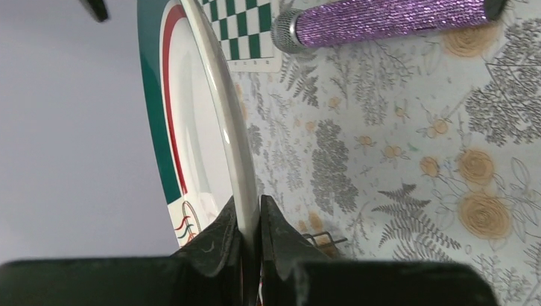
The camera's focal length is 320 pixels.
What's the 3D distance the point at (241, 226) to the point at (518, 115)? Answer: Somewhere around 22.9 cm.
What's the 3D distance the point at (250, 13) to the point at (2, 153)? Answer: Somewhere around 50.9 cm.
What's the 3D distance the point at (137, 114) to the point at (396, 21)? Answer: Somewhere around 57.6 cm.
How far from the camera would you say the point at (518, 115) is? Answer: It's about 22.9 cm away.
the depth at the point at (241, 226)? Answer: I'd say 9.8 cm.
